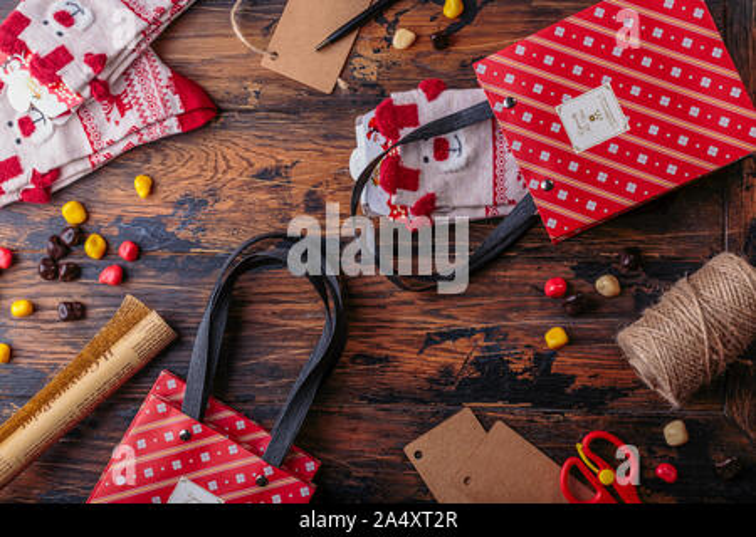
the brown kraft paper tag located at <509, 472> length estimate (mm): 105
the white gift tag located at <593, 118> - width (mm): 48
the fabric bag with black handles located at <215, 430> span across (mm): 158
required jaw opening for the brown kraft paper tag located at <509, 472> (mm): 60
the red-handled scissors grip opening (mm): 61
